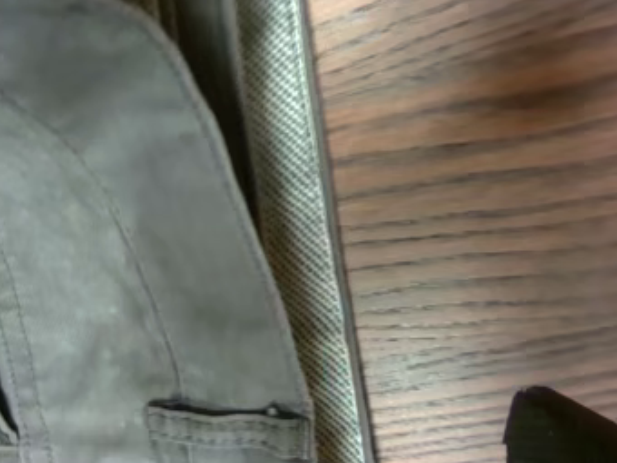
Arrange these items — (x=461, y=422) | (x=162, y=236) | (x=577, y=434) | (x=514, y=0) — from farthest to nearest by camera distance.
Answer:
(x=461, y=422), (x=162, y=236), (x=514, y=0), (x=577, y=434)

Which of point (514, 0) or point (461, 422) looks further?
point (461, 422)

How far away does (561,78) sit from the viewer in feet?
0.450

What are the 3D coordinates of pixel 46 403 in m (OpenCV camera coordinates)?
(-0.087, 0.057, 0.187)

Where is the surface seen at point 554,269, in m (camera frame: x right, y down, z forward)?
(0.060, 0.009, 0.154)

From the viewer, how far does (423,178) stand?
15.1 centimetres

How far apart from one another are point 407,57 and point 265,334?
8.0cm

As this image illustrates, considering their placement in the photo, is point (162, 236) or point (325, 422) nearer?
point (162, 236)

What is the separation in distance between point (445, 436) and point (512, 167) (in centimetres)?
8.1

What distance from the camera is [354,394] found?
7.01 inches

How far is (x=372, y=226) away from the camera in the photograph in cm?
15.8

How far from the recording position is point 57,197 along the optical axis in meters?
0.157

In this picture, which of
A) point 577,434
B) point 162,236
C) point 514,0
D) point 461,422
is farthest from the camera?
point 461,422

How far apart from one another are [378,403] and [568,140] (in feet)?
0.292

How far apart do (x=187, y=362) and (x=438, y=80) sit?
0.338 feet

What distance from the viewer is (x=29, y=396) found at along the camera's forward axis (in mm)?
188

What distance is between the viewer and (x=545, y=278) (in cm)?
15.5

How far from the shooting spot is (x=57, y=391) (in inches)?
7.28

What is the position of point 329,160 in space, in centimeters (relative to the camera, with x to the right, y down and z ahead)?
(0.5, -1.8, 15.4)

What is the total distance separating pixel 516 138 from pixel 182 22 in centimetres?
8.5

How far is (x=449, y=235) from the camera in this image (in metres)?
0.156

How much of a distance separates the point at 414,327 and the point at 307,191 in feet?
0.156

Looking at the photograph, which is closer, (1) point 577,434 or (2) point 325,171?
(1) point 577,434
